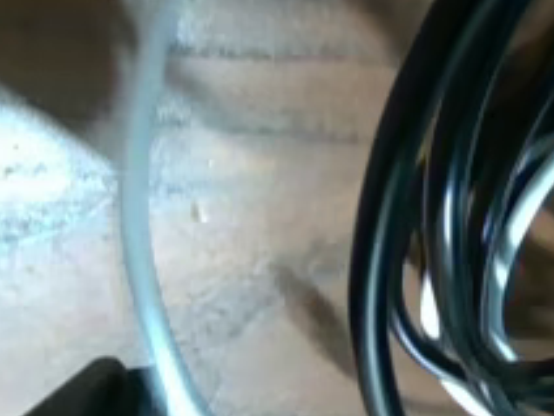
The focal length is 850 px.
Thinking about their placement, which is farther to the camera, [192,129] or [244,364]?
[244,364]

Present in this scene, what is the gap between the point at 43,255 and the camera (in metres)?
0.122

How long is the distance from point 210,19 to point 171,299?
1.92 inches

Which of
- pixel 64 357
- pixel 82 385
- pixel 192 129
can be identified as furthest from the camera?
pixel 64 357

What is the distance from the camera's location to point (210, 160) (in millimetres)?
117

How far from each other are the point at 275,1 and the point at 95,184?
35mm

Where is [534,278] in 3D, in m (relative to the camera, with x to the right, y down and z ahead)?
(0.046, 0.013, 0.151)

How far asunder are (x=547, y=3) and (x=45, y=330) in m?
0.087

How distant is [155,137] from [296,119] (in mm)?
19

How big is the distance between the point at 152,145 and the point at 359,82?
0.028 metres

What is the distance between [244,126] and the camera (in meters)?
0.114

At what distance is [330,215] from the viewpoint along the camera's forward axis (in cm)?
12.9

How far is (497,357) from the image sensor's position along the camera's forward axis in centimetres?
13.2

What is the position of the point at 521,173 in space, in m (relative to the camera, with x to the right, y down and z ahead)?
(0.036, -0.005, 0.122)

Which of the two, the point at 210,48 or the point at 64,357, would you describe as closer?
the point at 210,48

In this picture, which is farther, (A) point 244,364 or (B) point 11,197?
(A) point 244,364

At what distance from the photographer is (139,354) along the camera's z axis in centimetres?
14.0

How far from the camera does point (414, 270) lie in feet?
0.443

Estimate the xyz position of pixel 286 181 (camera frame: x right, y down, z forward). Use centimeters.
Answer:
(0.2, -0.4, 12.2)

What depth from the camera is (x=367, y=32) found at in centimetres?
10.8

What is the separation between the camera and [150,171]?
0.115 m

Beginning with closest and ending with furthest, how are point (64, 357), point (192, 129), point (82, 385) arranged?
point (82, 385)
point (192, 129)
point (64, 357)
